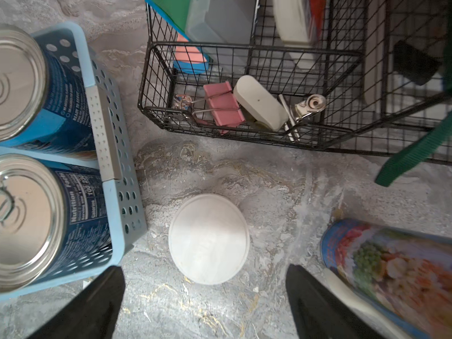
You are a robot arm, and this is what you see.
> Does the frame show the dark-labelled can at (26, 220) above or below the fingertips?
Above
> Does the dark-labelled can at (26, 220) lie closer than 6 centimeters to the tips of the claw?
No
